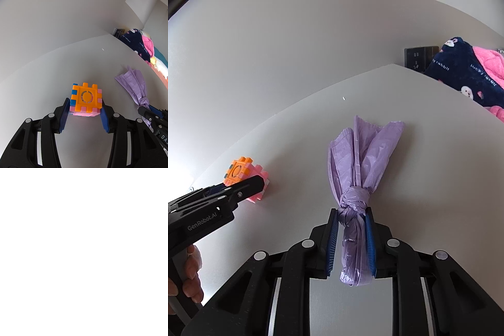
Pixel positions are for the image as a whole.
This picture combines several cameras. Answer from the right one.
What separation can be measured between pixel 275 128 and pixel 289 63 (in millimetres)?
120

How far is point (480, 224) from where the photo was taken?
0.314 ft

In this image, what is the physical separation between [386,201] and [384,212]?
1.1cm

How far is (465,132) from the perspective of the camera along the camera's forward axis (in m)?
0.158

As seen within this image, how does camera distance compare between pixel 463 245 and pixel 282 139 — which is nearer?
pixel 463 245

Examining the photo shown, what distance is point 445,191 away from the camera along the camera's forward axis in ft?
0.414

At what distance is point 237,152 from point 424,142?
0.967 feet

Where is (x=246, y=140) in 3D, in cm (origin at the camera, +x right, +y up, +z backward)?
(-16.6, 5.1, -26.0)

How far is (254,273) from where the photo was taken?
51mm

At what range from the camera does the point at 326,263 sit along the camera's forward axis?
0.064m

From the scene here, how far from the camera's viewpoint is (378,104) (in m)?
0.225

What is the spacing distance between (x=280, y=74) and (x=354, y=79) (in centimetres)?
15.1

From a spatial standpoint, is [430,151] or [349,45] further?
[349,45]

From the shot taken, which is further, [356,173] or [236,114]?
[236,114]

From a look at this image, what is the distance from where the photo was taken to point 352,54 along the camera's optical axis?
0.871 feet

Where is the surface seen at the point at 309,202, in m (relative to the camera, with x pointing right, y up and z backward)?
(-0.028, -0.035, -0.158)

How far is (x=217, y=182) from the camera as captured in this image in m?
0.220
